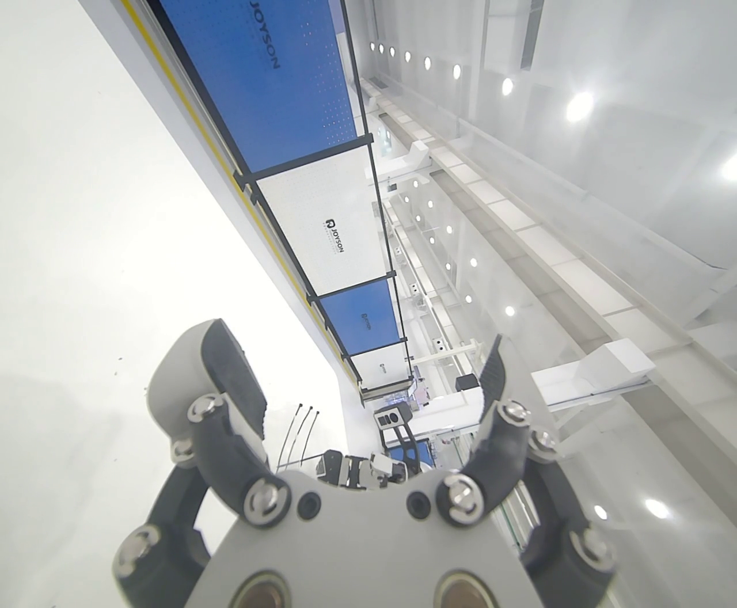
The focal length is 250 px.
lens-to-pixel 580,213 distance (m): 2.7
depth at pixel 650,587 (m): 2.6
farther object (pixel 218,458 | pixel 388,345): pixel 388,345
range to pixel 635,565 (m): 2.7
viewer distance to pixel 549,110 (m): 2.7
